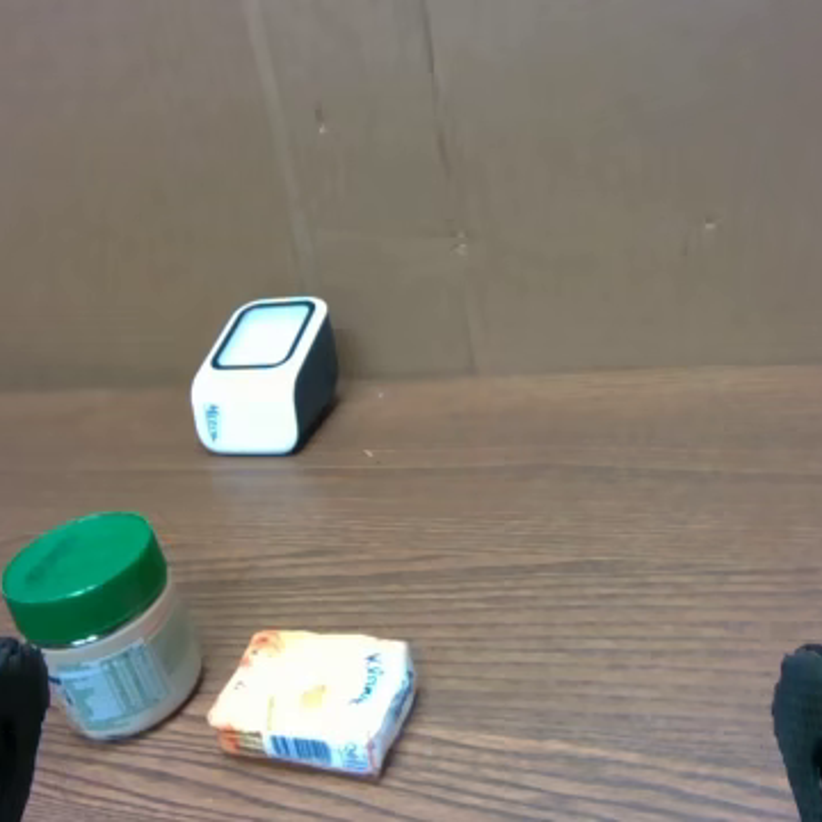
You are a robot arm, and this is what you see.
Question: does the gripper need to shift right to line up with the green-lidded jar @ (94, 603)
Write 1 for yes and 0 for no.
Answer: 0

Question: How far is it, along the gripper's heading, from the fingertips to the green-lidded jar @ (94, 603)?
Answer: Looks like 17.2 centimeters.

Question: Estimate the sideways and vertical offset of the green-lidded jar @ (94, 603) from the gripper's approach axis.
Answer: You'd move 13.8 centimeters left and 13.0 centimeters down.

